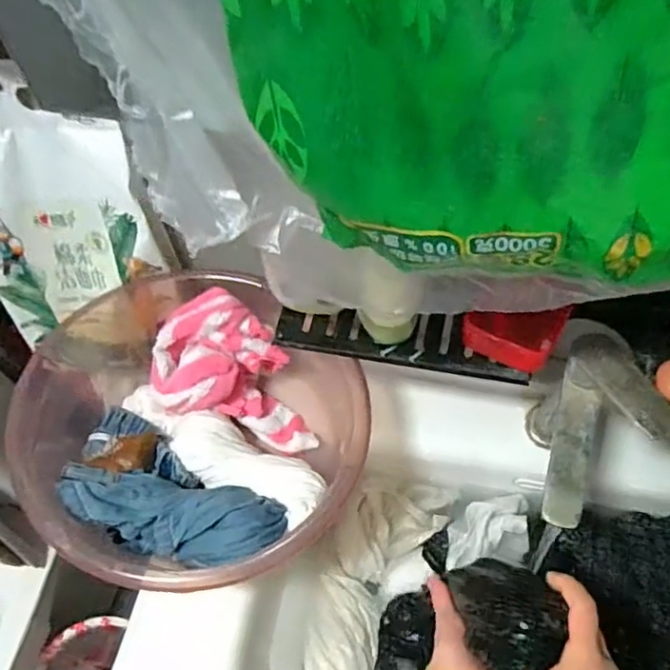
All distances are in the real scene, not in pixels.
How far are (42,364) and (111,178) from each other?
19.5 centimetres

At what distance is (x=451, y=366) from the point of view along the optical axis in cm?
57.7

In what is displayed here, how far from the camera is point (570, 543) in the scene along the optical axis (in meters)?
0.65

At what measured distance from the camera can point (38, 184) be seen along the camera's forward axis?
0.62 meters

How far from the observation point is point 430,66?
27.7cm

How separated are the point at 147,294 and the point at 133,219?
88mm

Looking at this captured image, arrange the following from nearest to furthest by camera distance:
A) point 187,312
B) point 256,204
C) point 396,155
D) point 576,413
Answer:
point 396,155
point 256,204
point 576,413
point 187,312

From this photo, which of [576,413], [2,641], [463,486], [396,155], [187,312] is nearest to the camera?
[396,155]

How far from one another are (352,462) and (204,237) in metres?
0.25

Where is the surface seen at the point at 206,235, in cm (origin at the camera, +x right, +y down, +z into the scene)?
(-7.9, -5.6, 40.9)

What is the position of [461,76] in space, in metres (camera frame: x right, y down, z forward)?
(0.055, -0.103, 0.279)

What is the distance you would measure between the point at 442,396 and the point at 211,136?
0.45m

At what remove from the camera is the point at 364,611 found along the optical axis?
24.22 inches

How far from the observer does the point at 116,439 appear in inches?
24.84

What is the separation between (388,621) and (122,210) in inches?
19.76

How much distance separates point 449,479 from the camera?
0.73 m

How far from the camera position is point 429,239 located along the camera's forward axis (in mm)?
348

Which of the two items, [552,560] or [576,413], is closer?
[576,413]

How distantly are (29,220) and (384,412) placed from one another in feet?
1.39

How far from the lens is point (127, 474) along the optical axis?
0.59 meters

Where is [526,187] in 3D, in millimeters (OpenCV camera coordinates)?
(95, -67, 309)

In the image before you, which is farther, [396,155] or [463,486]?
[463,486]

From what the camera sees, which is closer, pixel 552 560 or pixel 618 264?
pixel 618 264
